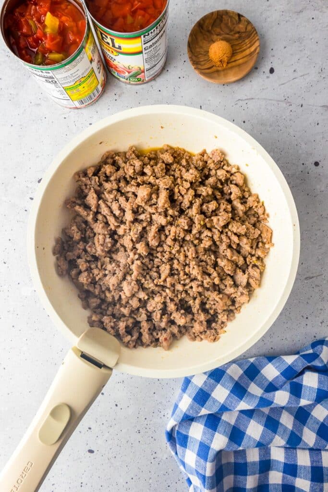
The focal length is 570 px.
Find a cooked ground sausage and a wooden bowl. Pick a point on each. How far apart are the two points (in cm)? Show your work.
Cooked ground sausage: at (164, 244), depth ~ 52.3 cm
Wooden bowl: at (229, 34), depth ~ 57.9 cm
Offset across the image ~ 22.4 cm
Depth offset = 57.9 - 52.3 = 5.6 cm
Distance = sqrt(offset across the image**2 + depth offset**2) = sqrt(22.4**2 + 5.6**2) = 23.1 cm
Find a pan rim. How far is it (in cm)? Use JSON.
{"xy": [184, 113], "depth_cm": 51.7}
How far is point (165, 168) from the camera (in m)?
0.540
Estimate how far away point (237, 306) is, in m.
0.535
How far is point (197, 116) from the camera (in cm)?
51.6
